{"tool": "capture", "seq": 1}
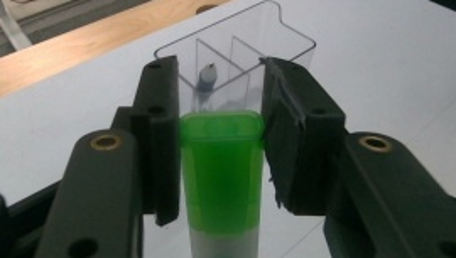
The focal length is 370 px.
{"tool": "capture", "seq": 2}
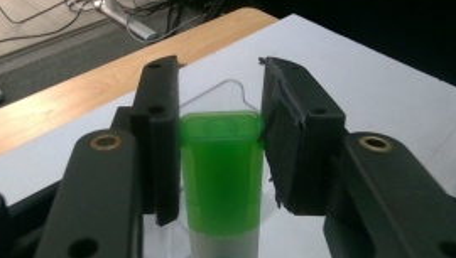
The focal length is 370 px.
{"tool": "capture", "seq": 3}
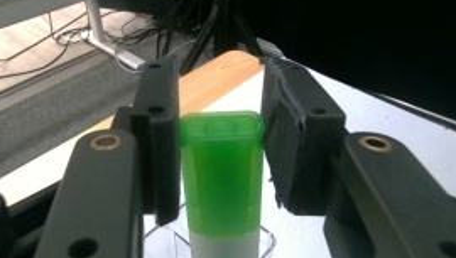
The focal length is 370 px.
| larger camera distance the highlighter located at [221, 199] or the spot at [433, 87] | spot at [433, 87] |
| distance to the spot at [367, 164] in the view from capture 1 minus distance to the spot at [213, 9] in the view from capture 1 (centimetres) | -42.8 |
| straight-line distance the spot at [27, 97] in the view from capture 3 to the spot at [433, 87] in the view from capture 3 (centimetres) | 151.9 |
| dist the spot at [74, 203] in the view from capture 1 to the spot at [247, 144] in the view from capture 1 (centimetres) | 5.2 |
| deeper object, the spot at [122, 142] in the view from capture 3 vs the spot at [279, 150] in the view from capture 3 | spot at [279, 150] in the view from capture 3 |
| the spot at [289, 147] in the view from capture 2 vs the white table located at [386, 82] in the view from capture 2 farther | white table located at [386, 82] in the view from capture 2 |
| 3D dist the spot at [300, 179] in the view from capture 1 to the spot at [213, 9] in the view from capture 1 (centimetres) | 45.3 |
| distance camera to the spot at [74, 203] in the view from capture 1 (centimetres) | 6.0 |
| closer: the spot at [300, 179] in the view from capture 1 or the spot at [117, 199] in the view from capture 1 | spot at [117, 199] in the view from capture 1 |
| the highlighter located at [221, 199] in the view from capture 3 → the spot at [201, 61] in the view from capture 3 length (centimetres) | 162.2 |
